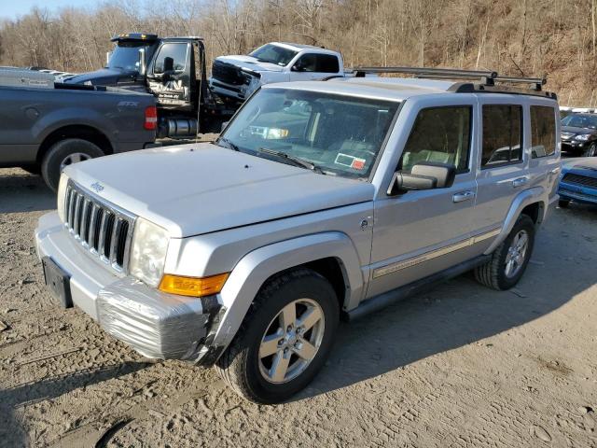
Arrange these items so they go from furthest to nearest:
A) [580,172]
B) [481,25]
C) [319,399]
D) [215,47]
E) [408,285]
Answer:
1. [215,47]
2. [481,25]
3. [580,172]
4. [408,285]
5. [319,399]

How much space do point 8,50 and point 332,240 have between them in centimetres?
6758

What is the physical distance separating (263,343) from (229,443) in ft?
1.78

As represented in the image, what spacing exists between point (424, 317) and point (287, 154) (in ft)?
6.10

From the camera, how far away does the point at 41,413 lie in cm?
280

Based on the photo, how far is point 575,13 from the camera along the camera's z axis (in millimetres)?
29234

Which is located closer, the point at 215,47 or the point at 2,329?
the point at 2,329

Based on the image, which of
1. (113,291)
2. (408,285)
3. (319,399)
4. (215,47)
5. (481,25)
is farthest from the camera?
(215,47)

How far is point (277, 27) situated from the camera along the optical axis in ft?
149

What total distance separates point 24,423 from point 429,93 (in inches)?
128

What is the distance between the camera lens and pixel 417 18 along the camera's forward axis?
37875 millimetres

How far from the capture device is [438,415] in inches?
121

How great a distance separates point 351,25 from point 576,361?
44.7 meters

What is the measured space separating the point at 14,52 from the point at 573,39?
184 feet

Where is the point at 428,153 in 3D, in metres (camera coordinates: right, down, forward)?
(0.92, -0.50, 3.61)

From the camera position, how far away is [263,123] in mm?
3986

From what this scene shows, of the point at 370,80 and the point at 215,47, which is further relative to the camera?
the point at 215,47

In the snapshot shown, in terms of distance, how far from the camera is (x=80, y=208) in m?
3.15

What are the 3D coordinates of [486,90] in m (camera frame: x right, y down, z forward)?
(1.53, -1.09, 4.13)

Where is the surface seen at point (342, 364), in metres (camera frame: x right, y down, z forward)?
(0.31, 0.97, 3.51)

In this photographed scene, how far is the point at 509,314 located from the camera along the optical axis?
4.53m

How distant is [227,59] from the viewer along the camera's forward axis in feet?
47.1
